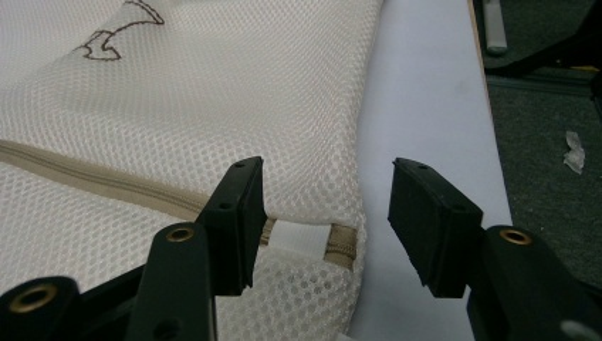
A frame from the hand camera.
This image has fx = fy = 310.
How far away does the point at x=494, y=145 sit from the point where this was shot?
A. 9.0 cm
B. 16.4 cm
-> B.
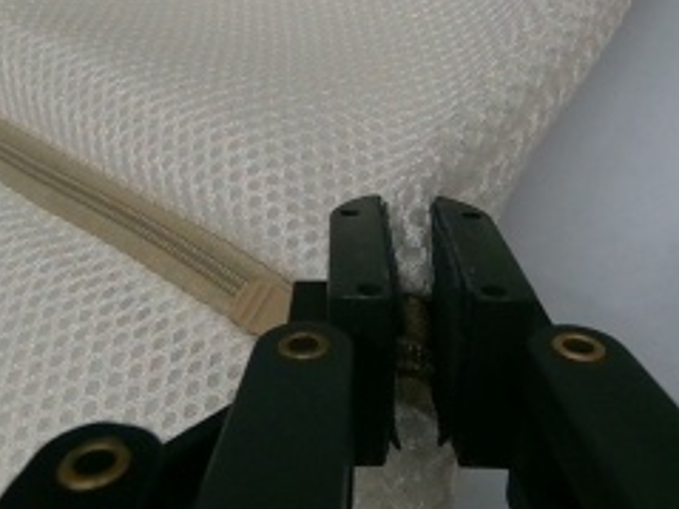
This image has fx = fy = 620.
How far away does the point at x=416, y=456 sit from the point where this was shot?
A. 19.0 cm
B. 9.2 cm
-> B.
